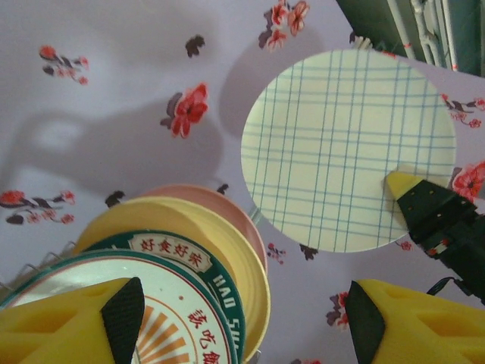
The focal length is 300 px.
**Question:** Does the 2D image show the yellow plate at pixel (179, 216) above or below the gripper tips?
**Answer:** above

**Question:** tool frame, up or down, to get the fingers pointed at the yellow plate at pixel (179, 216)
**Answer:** down

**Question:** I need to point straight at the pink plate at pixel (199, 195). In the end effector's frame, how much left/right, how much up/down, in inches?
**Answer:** left: 2.1 in, down: 4.0 in

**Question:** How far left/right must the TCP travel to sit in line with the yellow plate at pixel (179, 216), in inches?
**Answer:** left: 2.6 in

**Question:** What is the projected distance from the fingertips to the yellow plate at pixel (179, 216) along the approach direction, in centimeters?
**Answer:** 16.3 cm

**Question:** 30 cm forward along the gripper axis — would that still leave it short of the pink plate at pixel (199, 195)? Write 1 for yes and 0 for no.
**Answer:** 0

